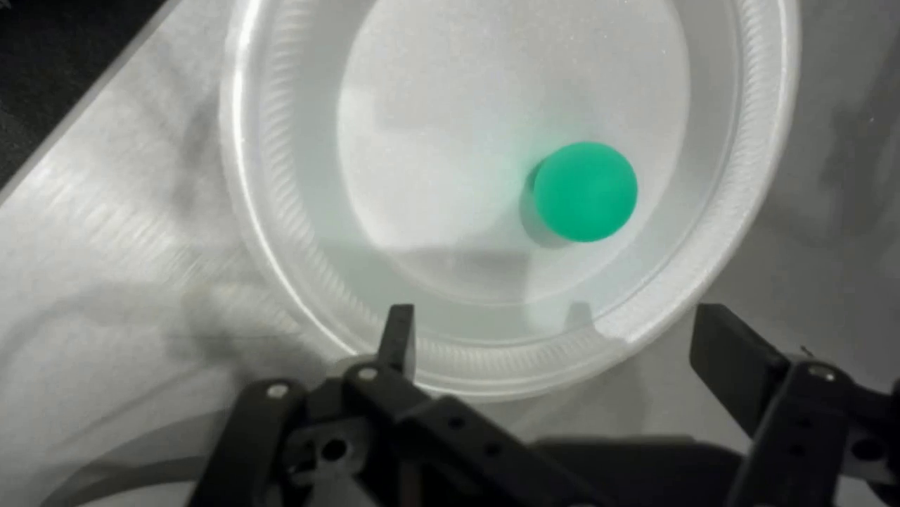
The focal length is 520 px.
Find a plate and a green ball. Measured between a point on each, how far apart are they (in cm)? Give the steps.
Plate: pixel (458, 92), depth ~ 19.7 cm
Green ball: pixel (586, 191), depth ~ 19.5 cm
Offset in the image plane ~ 6.1 cm
Depth offset = 19.7 - 19.5 = 0.2 cm
Total distance = sqrt(offset in the image plane**2 + depth offset**2) = sqrt(6.1**2 + 0.2**2) = 6.1 cm
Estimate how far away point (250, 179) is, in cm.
16.8
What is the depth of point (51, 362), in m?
0.188
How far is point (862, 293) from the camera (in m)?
0.327
